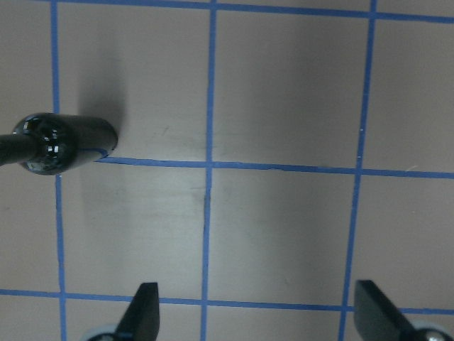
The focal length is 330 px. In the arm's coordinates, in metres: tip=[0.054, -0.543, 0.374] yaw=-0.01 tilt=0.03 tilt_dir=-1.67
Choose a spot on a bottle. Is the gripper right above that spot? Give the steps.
Bottle: pixel (50, 143)
Where the gripper would land: (237, 176)
Offset right in the image ≈ -0.207 m
Offset up in the image ≈ 0.063 m
Image right, in the arm's axes = (cos(yaw), sin(yaw)) = (cos(-0.01), sin(-0.01)) = (1.000, -0.010)
Image up, in the arm's axes = (-sin(yaw), cos(yaw)) = (0.010, 1.000)
Move = offset right × image right + offset up × image up = -0.207 × (1.000, -0.010) + 0.063 × (0.010, 1.000) = (-0.206, 0.065) m
Target = tip + move = (0.054, -0.543) + (-0.206, 0.065) = (-0.152, -0.478) m
Distance to move = √((-0.206)² + 0.065²) = 0.216 m
Lined up (within 0.02 m)? 0.216 ≥ 0.02, so no
